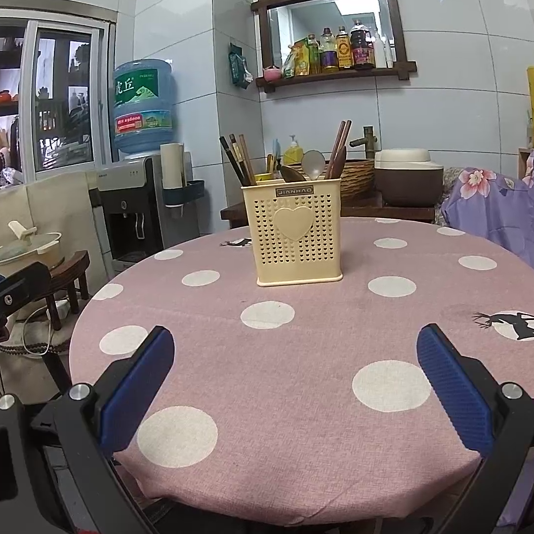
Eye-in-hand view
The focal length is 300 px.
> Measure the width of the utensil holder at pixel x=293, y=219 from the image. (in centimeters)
Approximately 13 cm.
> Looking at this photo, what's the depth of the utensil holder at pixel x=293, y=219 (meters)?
0.43 m, roughly.
